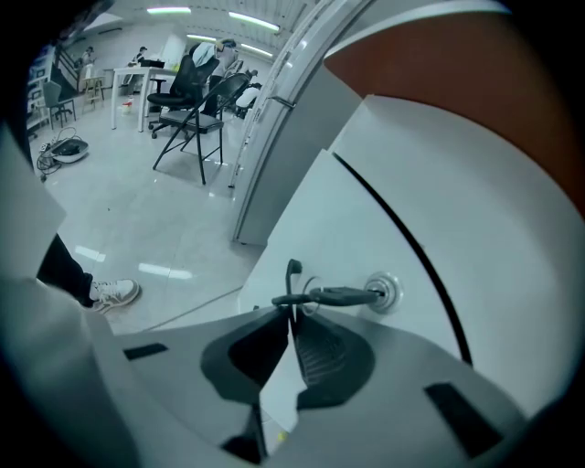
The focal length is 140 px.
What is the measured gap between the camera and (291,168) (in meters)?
0.464

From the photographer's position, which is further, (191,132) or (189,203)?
(191,132)

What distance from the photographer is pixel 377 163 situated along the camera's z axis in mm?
89

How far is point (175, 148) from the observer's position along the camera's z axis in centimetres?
101.1

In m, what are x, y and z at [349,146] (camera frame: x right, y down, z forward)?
(0.056, -0.087, 0.118)

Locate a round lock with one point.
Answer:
(385, 291)

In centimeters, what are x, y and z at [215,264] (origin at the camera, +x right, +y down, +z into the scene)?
(-37.8, 15.0, 61.5)

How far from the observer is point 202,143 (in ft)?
4.305

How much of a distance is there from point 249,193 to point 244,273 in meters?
0.396

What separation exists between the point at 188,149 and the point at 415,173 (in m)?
1.759

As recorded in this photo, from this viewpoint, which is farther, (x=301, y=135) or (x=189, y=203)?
(x=189, y=203)

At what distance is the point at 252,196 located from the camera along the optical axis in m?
0.531

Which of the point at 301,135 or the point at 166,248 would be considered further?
the point at 166,248

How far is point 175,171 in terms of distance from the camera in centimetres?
84.1

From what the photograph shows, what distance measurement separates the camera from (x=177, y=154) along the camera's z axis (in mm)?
978

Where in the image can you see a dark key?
(344,295)

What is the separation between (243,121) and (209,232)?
12.739 feet

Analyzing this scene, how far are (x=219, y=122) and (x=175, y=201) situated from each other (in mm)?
696

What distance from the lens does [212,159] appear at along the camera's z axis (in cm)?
116.7
